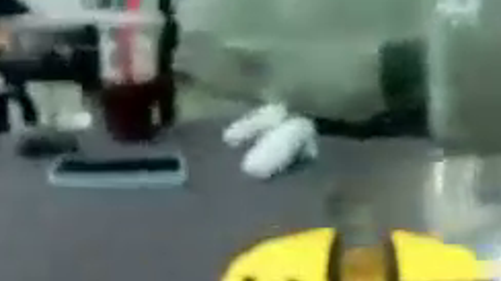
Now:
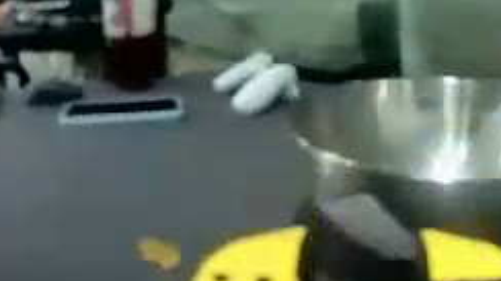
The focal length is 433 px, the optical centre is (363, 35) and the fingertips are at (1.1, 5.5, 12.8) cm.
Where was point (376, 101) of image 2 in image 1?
[429, 193]
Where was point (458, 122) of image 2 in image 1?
out of view
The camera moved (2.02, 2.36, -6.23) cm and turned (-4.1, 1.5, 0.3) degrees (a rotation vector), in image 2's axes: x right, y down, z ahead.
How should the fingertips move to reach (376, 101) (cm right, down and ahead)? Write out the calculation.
Same point in image 1: (429, 193)
Lens distortion: too large to triangulate
Estimated depth ≈ 32.4 cm
Right of the camera = (x − centre x) × depth / focal length = (376 − 363) × 32.4 / 433 = 1.0 cm
Down from the camera = (y − centre y) × depth / focal length = (101 − 35) × 32.4 / 433 = 4.9 cm
From the fingertips = (right, down, depth) − fingertips = (1.0, 4.9, 32.4) − (1.1, 5.5, 12.8) = (-0.1, -0.6, 19.6) cm
Between the fingers? no
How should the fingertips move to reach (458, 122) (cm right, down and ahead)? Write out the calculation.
Same point in image 1: out of view, so can't triangulate
Estimated depth ≈ 30.6 cm
Right of the camera ≈ 7.0 cm
Down from the camera ≈ 6.3 cm
From the fingertips = (right, down, depth) − fingertips = (7.0, 6.3, 30.6) − (1.1, 5.5, 12.8) = (5.9, 0.8, 17.8) cm
Between the fingers? no
